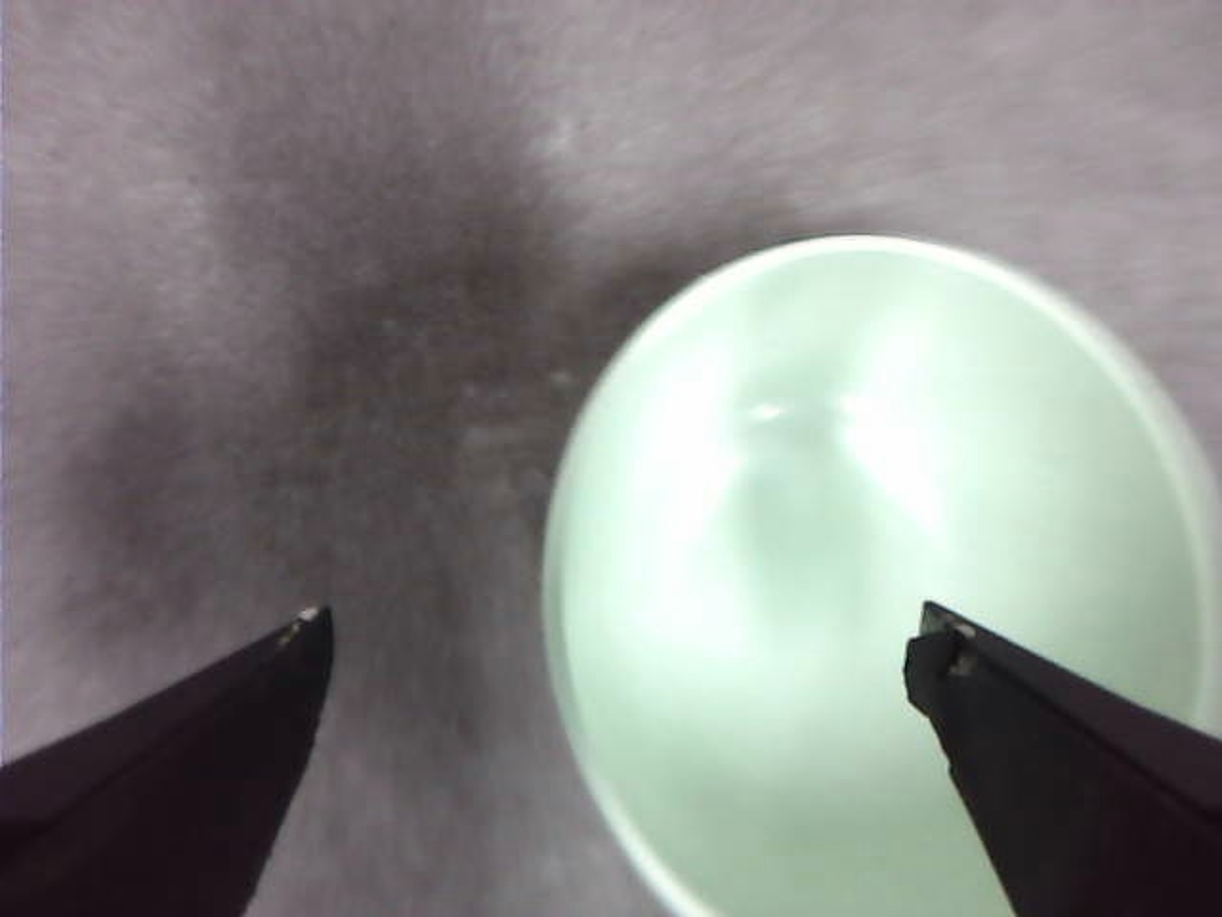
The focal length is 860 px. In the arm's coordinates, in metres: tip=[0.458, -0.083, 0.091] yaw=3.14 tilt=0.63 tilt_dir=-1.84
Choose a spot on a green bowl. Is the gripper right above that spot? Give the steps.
Green bowl: at (863, 428)
Where the gripper would land: (595, 643)
Offset right in the image: about 0.070 m
Offset up in the image: about 0.052 m
Image right, in the arm's axes = (cos(yaw), sin(yaw)) = (cos(3.14), sin(3.14)) = (-1.000, 0.002)
Image up, in the arm's axes = (-sin(yaw), cos(yaw)) = (-0.002, -1.000)
Move = offset right * image right + offset up * image up = 0.070 * (-1.000, 0.002) + 0.052 * (-0.002, -1.000) = (-0.070, -0.052) m
New position = tip + move = (0.458, -0.083) + (-0.070, -0.052) = (0.388, -0.135) m
Length of the move = sqrt((-0.070)^2 + (-0.052)^2) = 0.087 m
Lined up (within 0.02 m)? 0.087 >= 0.02, so no
